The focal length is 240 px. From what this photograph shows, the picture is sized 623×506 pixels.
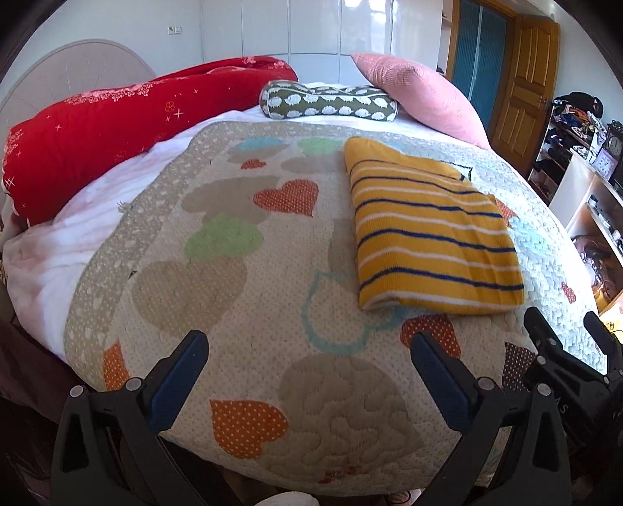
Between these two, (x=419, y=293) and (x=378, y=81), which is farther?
(x=378, y=81)

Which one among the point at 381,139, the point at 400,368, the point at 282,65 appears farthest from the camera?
the point at 282,65

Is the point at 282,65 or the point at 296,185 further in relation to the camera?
the point at 282,65

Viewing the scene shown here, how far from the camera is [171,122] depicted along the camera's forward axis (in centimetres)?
49.5

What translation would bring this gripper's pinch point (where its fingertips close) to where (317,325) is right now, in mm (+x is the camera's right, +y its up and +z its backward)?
(7, -18, -61)

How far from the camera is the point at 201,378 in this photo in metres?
0.159

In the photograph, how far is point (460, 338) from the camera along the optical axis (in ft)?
0.586

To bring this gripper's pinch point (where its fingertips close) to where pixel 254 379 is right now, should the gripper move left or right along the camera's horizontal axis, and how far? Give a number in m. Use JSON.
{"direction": "left", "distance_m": 0.041}

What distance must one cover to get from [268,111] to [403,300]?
631 mm

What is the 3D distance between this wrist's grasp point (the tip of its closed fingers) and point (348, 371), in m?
0.065

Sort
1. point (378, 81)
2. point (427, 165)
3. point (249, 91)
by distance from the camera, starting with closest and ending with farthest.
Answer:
point (427, 165) → point (378, 81) → point (249, 91)

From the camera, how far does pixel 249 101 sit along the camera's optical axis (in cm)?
67.5

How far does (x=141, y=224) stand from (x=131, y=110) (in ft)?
1.313

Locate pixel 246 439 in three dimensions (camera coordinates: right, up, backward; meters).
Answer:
(-0.046, -0.129, -0.134)

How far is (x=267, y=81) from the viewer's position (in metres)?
0.726

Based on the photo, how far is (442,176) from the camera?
265 mm

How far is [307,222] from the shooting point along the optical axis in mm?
286

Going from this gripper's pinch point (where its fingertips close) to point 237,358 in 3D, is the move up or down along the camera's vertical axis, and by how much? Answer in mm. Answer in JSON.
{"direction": "down", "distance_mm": 41}

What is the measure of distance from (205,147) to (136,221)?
0.840ft

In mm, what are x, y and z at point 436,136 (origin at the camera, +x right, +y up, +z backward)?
(380, 375, -571)

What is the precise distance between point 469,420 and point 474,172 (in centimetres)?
51.4

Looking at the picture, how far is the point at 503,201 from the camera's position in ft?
1.110

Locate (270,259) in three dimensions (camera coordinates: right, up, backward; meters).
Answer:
(-0.040, 0.002, -0.245)

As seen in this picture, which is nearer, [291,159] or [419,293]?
[419,293]

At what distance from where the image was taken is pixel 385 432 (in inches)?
5.30

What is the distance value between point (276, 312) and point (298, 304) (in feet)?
0.068

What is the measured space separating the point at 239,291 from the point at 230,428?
0.404 ft
